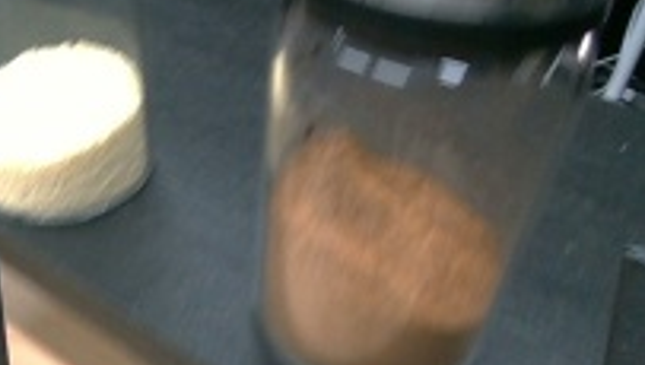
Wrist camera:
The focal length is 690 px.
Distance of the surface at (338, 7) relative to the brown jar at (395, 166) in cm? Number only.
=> 3.0
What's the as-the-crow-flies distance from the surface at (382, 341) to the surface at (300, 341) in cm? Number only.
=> 1.9
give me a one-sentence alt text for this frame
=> Blurry close-up of a clear jar of brown powder or grains on a dark surface, with a pale, cream-colored substance in another clear container to the left.
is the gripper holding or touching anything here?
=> No gripper fingers are clearly visible, so I can't tell whether it's holding or touching anything.
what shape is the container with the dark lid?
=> Tall and cylindrical
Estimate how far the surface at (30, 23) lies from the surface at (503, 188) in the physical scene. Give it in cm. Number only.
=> 11.7
